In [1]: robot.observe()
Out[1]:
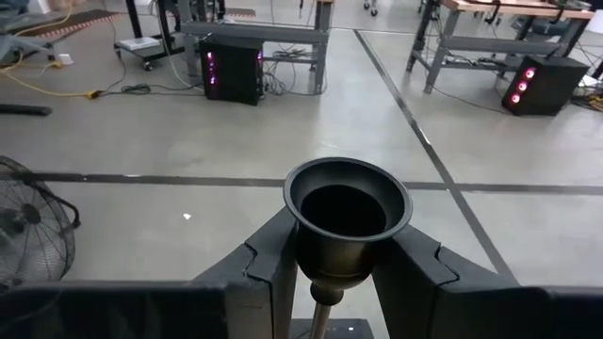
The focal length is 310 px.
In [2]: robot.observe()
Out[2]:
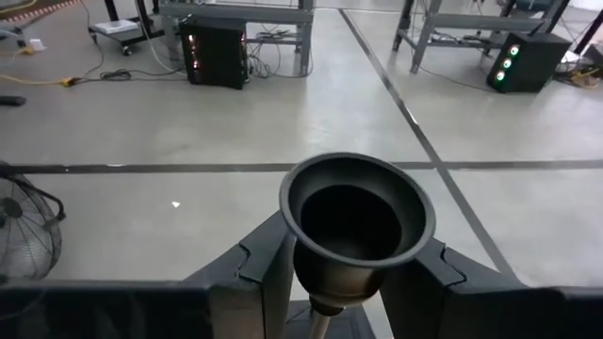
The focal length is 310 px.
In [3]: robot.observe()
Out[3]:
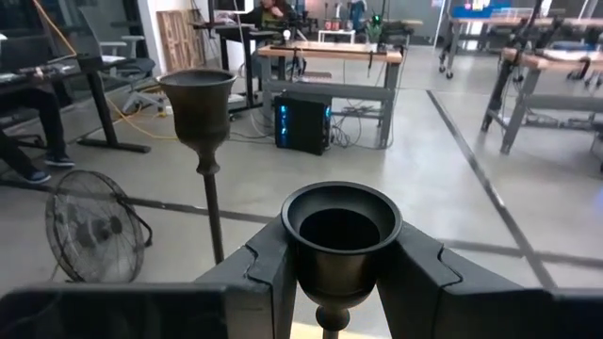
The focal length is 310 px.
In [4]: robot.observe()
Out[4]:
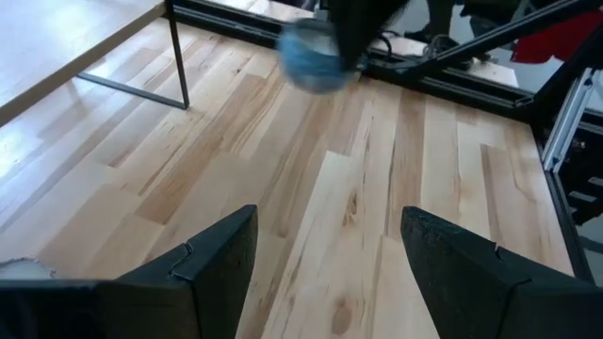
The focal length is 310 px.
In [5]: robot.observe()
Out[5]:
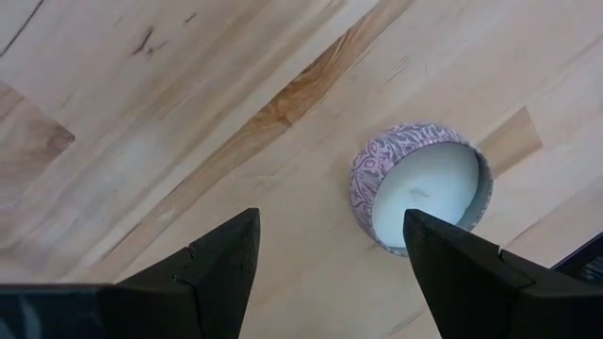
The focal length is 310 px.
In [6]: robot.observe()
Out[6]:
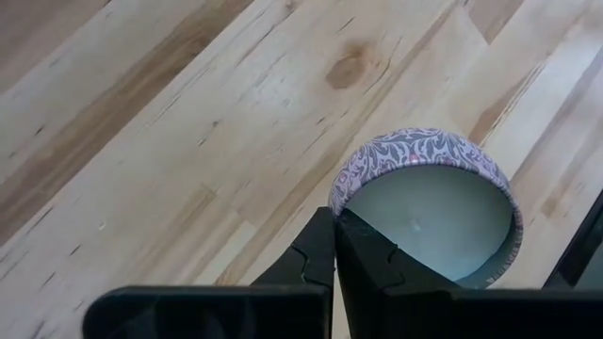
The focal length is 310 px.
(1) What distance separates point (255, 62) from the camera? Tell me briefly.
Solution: 0.17 meters from the camera.
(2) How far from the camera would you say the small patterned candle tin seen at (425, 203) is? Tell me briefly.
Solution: Roughly 0.11 meters from the viewpoint.
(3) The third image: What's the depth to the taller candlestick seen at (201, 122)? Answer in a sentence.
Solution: The taller candlestick seen at (201, 122) sits about 0.13 meters away.
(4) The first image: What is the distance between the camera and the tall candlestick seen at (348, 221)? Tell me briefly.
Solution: Roughly 0.10 meters.
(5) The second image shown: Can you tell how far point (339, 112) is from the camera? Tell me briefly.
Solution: Looks like 2.40 meters.
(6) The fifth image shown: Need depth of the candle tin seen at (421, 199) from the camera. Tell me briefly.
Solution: About 0.14 meters.
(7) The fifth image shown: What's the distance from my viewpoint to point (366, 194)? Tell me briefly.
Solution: Estimated at 0.13 meters.
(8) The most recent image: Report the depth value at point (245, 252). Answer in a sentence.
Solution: That's 0.18 meters.
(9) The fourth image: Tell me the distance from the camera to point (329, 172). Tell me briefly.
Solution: Roughly 0.39 meters.
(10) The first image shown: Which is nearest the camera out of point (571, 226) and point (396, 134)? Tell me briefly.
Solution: Point (571, 226).
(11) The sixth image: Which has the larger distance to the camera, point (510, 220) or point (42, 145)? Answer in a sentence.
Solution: Point (42, 145) sits farther back.
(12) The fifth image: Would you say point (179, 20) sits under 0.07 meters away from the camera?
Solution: no
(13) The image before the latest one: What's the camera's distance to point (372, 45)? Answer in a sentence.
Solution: Its depth is about 0.14 meters.
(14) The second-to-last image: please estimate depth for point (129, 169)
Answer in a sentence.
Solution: It's about 0.14 meters away.
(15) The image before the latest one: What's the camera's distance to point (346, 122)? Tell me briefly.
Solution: Roughly 0.15 meters from the viewpoint.
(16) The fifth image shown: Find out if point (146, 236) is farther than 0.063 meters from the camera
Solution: yes
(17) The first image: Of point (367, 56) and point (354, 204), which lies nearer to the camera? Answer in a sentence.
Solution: Point (354, 204) sits closer.
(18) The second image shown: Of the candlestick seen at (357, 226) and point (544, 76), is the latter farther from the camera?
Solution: yes
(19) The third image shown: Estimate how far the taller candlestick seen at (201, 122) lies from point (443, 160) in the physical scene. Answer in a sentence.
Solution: My estimate is 2.88 meters.
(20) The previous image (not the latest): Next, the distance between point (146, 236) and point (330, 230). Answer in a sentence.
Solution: That's roughly 0.10 meters.
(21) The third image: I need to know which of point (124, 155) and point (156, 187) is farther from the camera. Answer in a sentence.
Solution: Point (124, 155) sits farther back.
